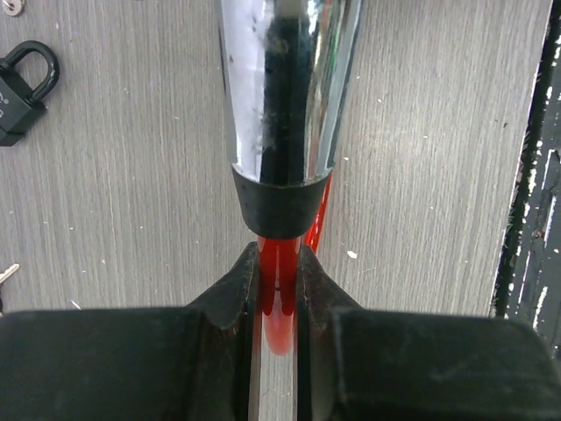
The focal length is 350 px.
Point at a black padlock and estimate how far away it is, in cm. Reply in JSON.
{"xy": [22, 107], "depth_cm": 27.6}
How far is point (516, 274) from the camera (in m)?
0.273
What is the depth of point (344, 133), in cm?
26.7
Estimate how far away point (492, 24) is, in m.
0.238
